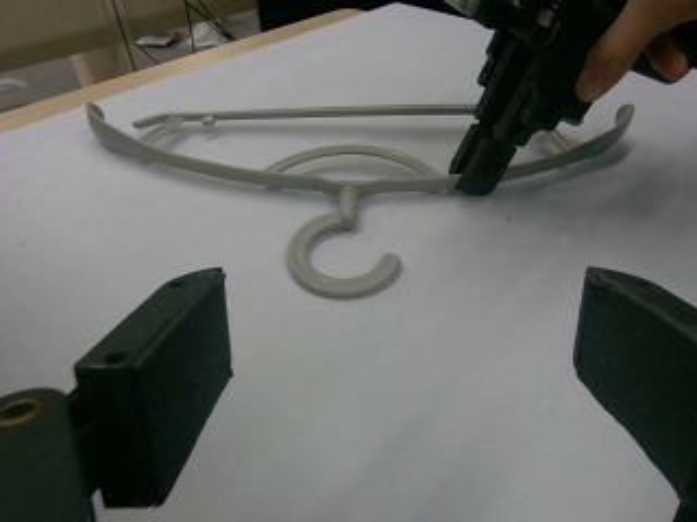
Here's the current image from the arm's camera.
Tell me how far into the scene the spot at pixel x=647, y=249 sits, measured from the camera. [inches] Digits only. 11.0
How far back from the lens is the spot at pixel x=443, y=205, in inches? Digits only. 12.4
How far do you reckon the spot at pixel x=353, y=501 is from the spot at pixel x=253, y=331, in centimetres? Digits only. 9.6
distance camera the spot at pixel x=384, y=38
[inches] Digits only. 22.0
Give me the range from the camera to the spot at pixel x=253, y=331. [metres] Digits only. 0.237
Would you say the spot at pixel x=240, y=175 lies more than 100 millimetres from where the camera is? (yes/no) yes
